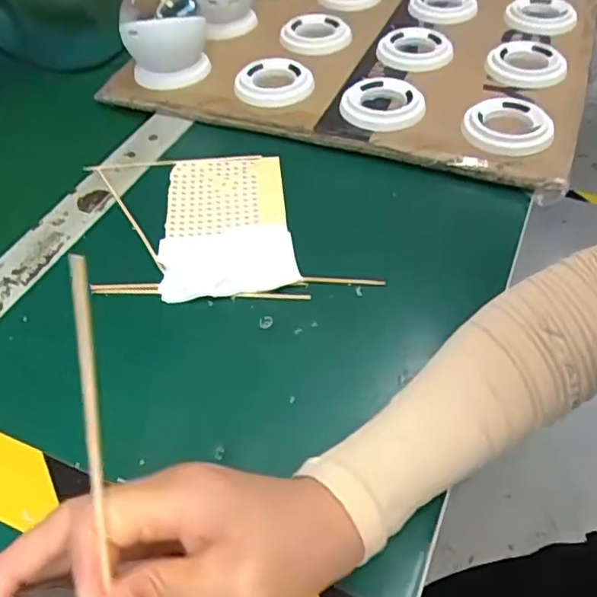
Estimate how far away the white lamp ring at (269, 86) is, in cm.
54.9
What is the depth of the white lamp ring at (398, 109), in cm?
50.9
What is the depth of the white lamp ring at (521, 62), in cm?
55.5
